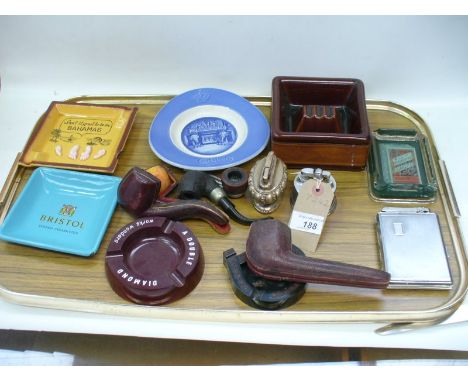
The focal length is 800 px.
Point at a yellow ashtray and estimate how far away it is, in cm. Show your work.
Pixel: (79, 137)
Opposite edges: (24, 149), (131, 126)
Apparent size = √((131 − 24)² + (149 − 126)²) = 109 px
Real size ≈ 14.0 cm
Distance from the camera = focal length × real size ÷ apparent size = 800 × 14.0 ÷ 109 = 102.8 cm
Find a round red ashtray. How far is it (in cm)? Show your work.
Pixel: (154, 261)
Opposite edges: (106, 266), (202, 256)
Apparent size = √((202 − 106)² + (266 − 256)²) = 97 px
Real size ≈ 10.6 cm
Distance from the camera = focal length × real size ÷ apparent size = 800 × 10.6 ÷ 97 = 87.4 cm
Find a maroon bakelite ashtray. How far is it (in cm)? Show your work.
Pixel: (320, 122)
Opposite edges: (272, 97), (368, 148)
Apparent size = √((368 − 272)² + (148 − 97)²) = 109 px
Real size ≈ 13.3 cm
Distance from the camera = focal length × real size ÷ apparent size = 800 × 13.3 ÷ 109 = 97.6 cm
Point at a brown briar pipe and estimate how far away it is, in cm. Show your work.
Pixel: (299, 267)
Opposite edges: (247, 243), (385, 287)
Apparent size = √((385 − 247)² + (287 − 243)²) = 145 px
Real size ≈ 15.1 cm
Distance from the camera = focal length × real size ÷ apparent size = 800 × 15.1 ÷ 145 = 83.3 cm
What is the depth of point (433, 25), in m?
1.024
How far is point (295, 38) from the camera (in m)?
1.045
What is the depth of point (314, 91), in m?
1.008
